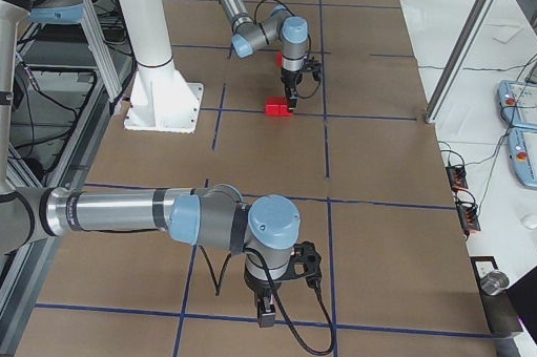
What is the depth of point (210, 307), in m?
1.039
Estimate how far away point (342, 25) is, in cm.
182.8
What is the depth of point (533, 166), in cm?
142.1
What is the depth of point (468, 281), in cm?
107.9
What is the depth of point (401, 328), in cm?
100.4
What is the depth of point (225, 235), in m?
0.573
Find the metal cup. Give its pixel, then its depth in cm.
(493, 284), 108.5 cm
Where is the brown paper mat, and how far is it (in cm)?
(166, 356), 96.5 cm
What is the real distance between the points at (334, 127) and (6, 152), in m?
1.088
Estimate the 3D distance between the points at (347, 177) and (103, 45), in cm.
91.6
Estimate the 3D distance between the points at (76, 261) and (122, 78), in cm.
70.0
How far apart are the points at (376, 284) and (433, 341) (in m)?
0.195
